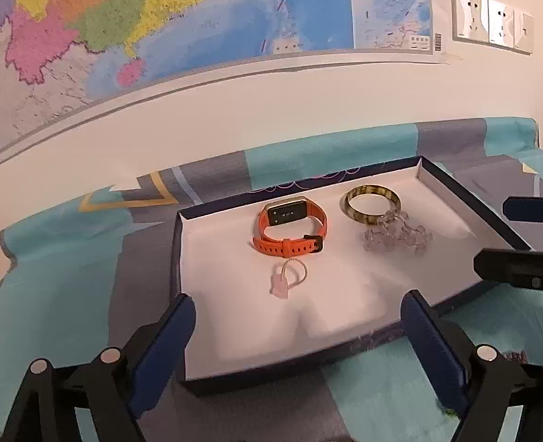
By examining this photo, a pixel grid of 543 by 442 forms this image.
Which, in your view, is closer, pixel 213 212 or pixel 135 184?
pixel 213 212

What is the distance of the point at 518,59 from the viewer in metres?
0.332

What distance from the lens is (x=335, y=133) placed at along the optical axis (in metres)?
0.367

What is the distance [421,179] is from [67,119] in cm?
46.0

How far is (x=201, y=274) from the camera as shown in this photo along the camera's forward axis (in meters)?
0.255

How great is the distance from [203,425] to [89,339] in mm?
137

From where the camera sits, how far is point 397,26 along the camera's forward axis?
0.966 feet

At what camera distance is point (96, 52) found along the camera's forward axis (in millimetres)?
248

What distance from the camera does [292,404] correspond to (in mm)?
157

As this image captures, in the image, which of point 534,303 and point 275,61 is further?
point 275,61

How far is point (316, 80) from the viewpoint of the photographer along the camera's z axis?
0.326 m

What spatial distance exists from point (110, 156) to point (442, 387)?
0.392 meters

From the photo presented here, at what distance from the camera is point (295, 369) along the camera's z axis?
0.164 m

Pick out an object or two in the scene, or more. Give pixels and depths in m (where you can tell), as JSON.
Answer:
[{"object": "mottled yellow-brown bangle", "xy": [372, 205]}, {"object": "tray", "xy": [472, 205], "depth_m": 0.246}, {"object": "orange watch", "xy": [290, 229], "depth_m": 0.288}, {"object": "clear bead bracelet", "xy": [395, 236]}]

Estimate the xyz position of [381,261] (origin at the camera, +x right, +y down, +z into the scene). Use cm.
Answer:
(9.6, 3.6, 23.7)

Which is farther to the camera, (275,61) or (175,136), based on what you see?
(175,136)

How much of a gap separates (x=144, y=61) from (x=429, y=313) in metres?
0.349

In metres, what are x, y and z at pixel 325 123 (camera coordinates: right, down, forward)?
(0.071, -0.130, 0.360)
